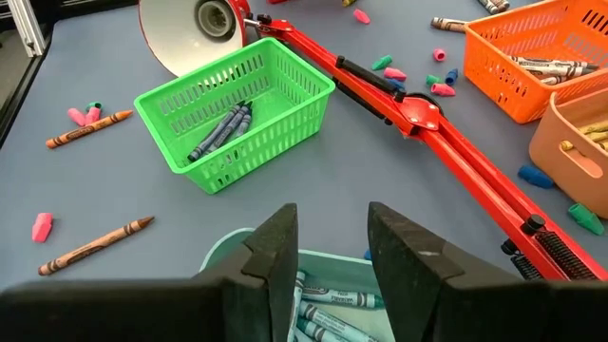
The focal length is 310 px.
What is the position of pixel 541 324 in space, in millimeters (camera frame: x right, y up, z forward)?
(30, -19, 38)

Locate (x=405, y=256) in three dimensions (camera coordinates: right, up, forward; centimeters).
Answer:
(2.5, -2.0, 7.5)

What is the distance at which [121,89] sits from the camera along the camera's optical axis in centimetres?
38.7

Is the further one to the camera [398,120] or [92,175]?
[92,175]

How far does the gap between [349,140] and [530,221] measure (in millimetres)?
165

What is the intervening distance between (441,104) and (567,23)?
0.580 ft

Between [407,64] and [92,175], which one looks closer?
[92,175]

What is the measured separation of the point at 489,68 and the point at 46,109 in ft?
1.654

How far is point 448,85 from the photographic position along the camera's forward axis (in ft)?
1.112

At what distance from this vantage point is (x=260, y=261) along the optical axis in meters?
0.066

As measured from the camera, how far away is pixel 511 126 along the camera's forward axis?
298mm

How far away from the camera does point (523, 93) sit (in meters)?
0.273

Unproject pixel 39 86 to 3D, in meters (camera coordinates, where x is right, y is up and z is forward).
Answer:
(-0.350, 0.114, 0.406)

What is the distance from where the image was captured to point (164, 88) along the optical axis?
0.945 feet

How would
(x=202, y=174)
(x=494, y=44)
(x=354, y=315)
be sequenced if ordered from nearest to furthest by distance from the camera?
1. (x=354, y=315)
2. (x=202, y=174)
3. (x=494, y=44)

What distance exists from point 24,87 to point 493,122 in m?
0.569

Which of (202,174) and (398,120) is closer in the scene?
(202,174)

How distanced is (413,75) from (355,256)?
0.754 ft

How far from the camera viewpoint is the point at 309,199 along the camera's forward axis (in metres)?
0.268

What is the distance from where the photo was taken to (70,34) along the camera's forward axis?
48.8 cm

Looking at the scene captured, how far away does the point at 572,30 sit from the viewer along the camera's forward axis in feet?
1.120

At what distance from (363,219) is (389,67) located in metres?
0.194

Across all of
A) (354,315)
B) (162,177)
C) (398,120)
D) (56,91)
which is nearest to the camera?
(354,315)
